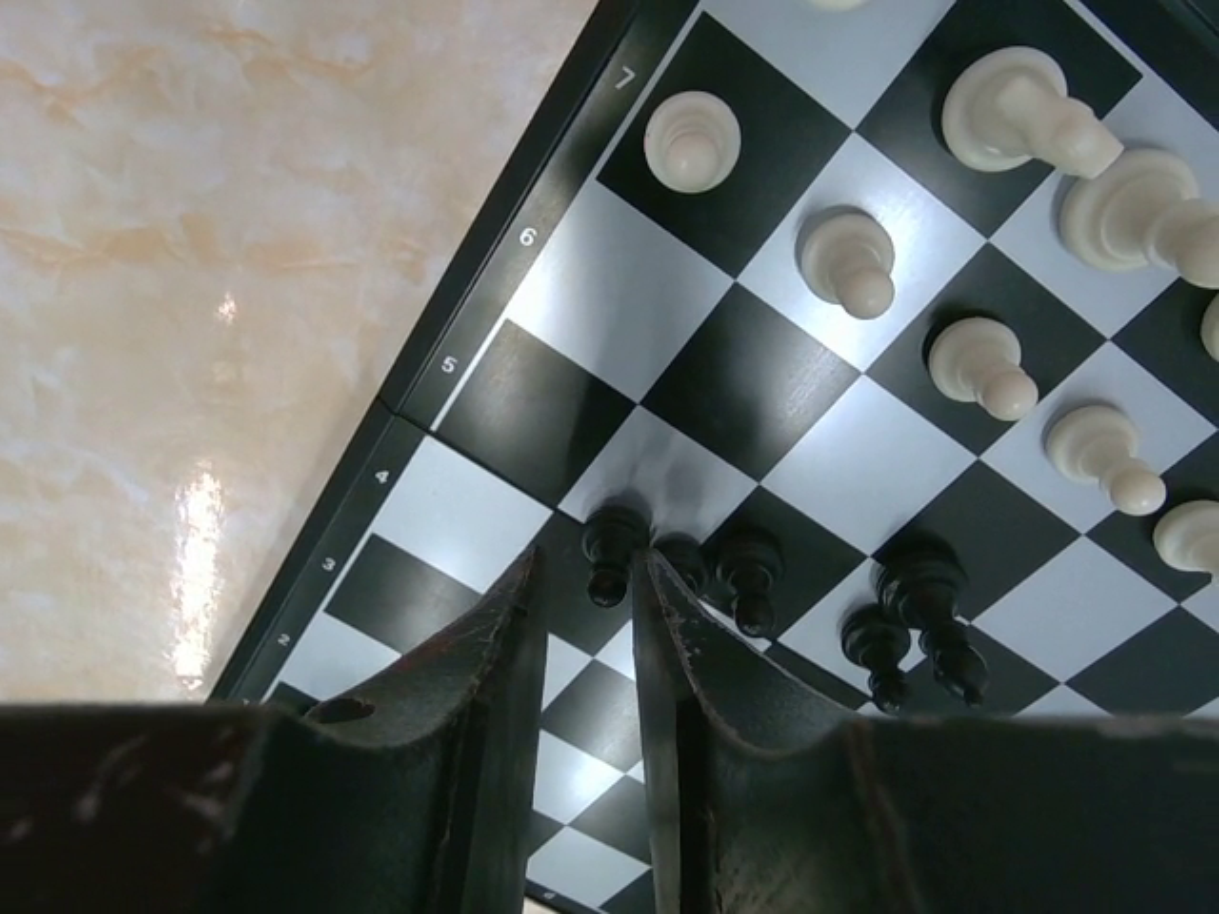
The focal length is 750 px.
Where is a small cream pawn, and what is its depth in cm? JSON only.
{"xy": [1187, 532], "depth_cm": 14.9}
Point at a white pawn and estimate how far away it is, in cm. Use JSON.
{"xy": [1094, 438], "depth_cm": 13.9}
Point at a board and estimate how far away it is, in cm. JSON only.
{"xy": [623, 334], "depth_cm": 14.6}
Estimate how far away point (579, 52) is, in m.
0.123
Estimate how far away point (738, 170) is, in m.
0.129
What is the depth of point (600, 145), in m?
0.129
